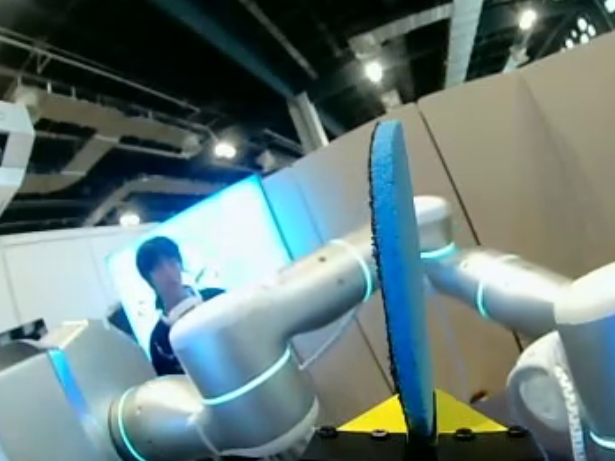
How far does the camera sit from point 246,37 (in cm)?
444.1

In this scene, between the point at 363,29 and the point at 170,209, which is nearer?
the point at 363,29

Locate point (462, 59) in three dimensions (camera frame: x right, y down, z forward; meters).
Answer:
(2.371, -2.932, 5.358)

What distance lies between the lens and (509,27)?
15.446 feet

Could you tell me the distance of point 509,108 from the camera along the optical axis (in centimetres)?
171.7

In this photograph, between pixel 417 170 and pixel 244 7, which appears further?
pixel 244 7

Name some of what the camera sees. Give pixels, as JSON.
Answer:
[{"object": "insole", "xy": [398, 279]}]

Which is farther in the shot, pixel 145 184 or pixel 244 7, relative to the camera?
pixel 145 184

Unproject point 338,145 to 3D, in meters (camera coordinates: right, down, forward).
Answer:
(0.158, -0.470, 2.037)

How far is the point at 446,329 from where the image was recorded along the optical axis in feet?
5.95

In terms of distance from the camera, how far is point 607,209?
4.945 ft

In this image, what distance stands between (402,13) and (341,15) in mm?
883

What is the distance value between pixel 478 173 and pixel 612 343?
1.80 meters

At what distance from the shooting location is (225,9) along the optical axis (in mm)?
3946

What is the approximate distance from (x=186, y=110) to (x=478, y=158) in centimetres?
462.9

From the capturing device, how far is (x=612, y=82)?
1.38m

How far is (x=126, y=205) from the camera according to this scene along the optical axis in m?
5.66

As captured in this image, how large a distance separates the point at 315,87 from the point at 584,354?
6.06 m
